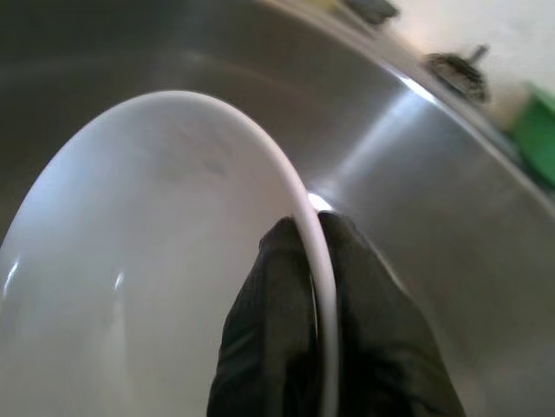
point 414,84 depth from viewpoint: 0.300 metres
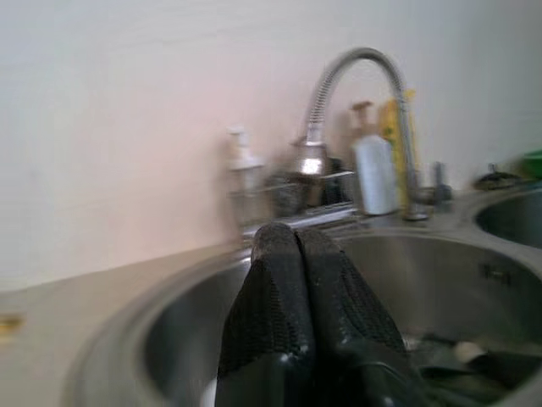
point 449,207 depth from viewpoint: 0.564 metres
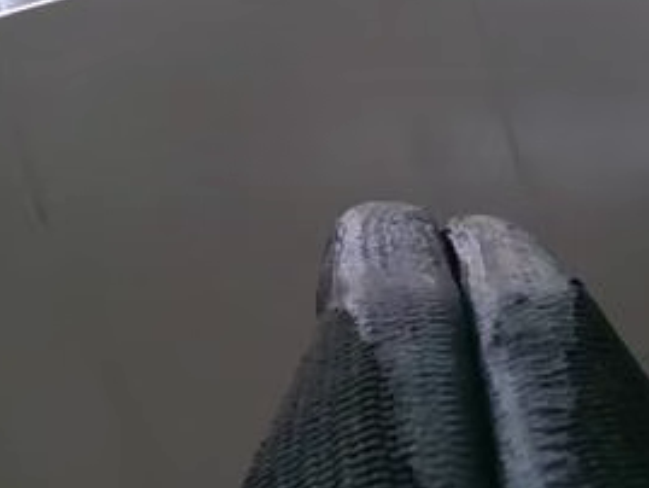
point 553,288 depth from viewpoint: 0.075 metres
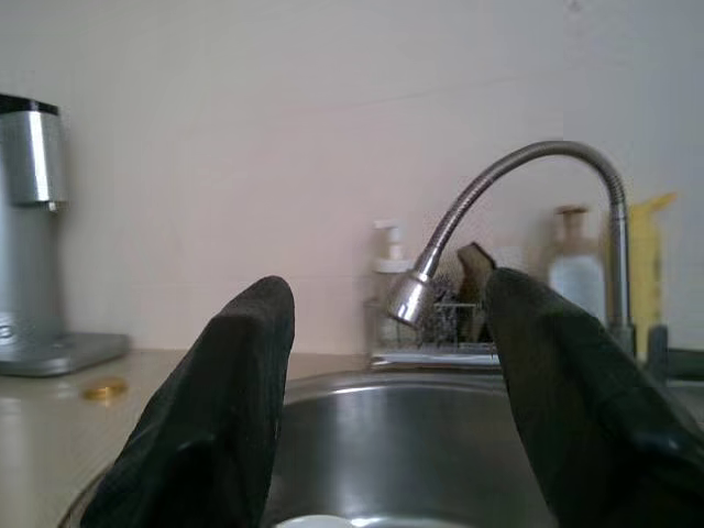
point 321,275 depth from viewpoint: 0.634 metres
